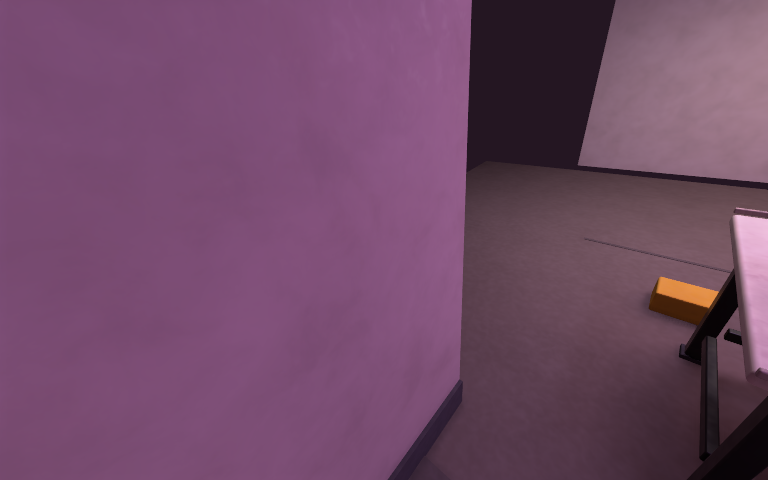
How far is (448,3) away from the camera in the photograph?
0.655 metres

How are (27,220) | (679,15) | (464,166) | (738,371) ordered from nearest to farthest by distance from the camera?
(27,220) → (464,166) → (738,371) → (679,15)

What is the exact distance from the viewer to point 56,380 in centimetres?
34.0

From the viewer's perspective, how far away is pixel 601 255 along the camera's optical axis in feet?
8.262

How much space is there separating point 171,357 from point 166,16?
1.474 ft

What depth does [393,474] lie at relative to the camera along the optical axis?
46.10 inches

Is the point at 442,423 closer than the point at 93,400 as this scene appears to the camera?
No

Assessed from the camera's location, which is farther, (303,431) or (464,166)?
(464,166)

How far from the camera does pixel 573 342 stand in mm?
1805

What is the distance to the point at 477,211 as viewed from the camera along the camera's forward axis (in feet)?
11.584

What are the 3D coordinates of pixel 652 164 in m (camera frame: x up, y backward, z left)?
(1.041, -3.921, -3.702)

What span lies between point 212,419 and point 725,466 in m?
1.497

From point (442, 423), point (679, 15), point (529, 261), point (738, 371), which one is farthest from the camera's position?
point (679, 15)

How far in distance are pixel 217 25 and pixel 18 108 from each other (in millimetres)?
219

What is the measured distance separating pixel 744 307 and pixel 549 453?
96.0 centimetres

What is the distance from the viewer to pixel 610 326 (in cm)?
187.6

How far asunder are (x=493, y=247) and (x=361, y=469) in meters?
2.294

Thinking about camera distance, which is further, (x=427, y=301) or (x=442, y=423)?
(x=442, y=423)

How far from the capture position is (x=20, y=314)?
1.000 feet

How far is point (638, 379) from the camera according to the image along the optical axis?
61.51 inches

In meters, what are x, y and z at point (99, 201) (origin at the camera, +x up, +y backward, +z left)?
(0.044, -0.325, 0.325)

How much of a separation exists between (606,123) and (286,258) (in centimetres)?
516.3

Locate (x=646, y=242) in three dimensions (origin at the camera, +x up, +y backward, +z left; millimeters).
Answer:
(-23, -2606, -2405)
